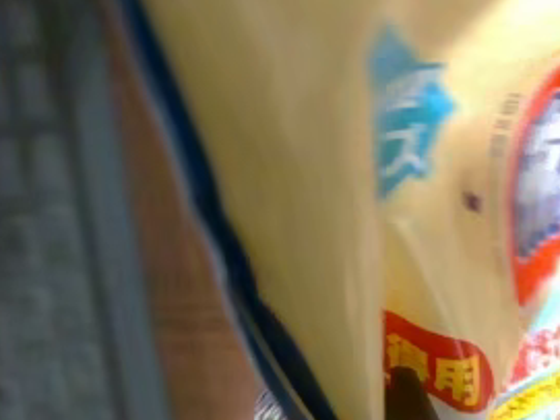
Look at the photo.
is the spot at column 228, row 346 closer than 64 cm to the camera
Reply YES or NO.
YES
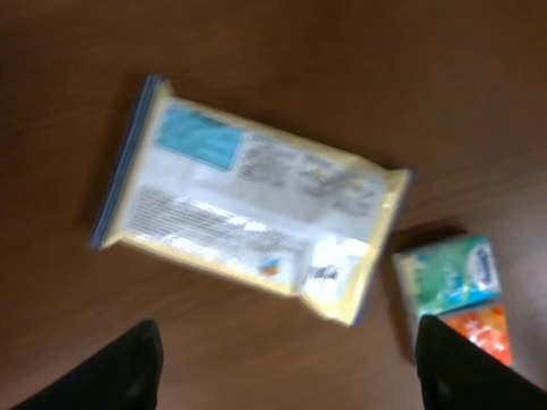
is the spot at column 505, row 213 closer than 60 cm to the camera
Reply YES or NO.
YES
